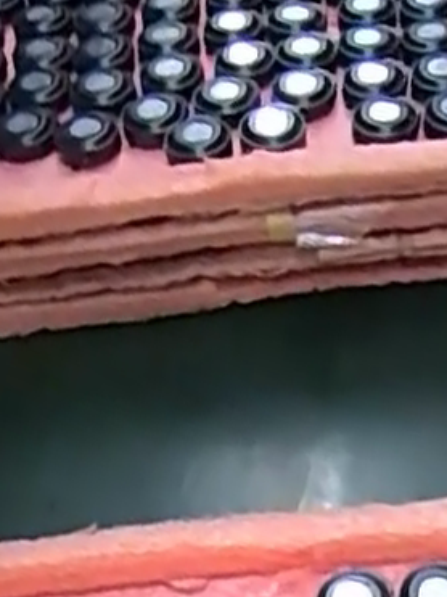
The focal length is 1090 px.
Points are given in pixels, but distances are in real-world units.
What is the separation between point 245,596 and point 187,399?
0.507 feet

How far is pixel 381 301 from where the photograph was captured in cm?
54.8

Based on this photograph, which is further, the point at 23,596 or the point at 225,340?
the point at 225,340

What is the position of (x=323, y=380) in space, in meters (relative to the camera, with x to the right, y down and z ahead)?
(0.051, 0.041, 0.547)

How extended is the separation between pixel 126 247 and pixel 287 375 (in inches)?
4.27

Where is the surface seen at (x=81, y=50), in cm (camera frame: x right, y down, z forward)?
(-7.1, -12.4, 56.5)

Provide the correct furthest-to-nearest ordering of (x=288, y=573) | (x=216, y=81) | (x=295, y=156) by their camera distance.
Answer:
(x=216, y=81) → (x=295, y=156) → (x=288, y=573)

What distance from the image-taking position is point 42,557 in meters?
0.426

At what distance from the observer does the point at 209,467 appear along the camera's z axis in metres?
0.556

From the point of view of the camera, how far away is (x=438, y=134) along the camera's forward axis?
0.485m

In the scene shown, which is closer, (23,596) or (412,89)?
(23,596)

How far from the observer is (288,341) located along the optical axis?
0.549m

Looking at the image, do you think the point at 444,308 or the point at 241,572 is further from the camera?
the point at 444,308

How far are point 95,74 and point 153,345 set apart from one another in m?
0.135

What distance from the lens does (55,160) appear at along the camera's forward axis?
0.508m

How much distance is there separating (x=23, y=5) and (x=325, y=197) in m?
0.227

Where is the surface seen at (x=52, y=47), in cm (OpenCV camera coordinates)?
(-8.6, -12.6, 57.1)

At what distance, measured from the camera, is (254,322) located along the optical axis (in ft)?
1.805

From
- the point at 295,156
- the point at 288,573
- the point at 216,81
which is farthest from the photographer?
the point at 216,81

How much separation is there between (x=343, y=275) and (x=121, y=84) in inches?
5.56

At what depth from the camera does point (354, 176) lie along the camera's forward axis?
1.550ft

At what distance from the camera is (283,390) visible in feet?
1.803

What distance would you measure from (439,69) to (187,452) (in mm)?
226
